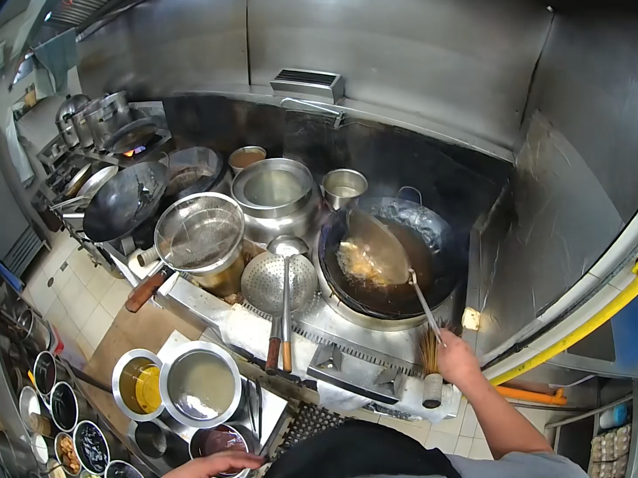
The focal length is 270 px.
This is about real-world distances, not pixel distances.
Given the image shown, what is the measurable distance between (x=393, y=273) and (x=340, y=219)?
25.1 centimetres

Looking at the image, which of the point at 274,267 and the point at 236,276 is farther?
the point at 274,267

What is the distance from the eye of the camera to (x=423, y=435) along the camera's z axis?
3.433ft

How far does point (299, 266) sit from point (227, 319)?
0.286 metres

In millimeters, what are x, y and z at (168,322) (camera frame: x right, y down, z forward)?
(-942, 506, 1423)

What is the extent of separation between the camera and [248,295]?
80.4 cm

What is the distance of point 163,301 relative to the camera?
0.966 meters

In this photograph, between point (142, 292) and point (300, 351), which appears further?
point (300, 351)

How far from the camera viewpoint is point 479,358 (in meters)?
0.615

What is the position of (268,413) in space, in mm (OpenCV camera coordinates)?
(-187, 597, 779)

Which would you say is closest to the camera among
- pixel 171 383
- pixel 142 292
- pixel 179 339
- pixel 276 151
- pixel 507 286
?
pixel 142 292

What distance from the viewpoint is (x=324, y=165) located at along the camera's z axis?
107.9 cm

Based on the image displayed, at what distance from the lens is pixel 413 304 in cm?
72.3

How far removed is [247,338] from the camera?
2.282 ft

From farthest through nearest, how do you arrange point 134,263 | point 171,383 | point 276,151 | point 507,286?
1. point 276,151
2. point 134,263
3. point 171,383
4. point 507,286

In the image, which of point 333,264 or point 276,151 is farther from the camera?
point 276,151

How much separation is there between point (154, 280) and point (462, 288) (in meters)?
0.924

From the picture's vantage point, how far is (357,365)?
639 mm

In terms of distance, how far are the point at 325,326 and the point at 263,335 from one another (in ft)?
0.657

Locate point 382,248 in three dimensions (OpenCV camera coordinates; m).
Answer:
(0.185, 0.026, 0.768)

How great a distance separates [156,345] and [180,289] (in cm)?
88.3

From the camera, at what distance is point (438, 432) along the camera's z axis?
1.049 meters

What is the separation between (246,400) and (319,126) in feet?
3.415
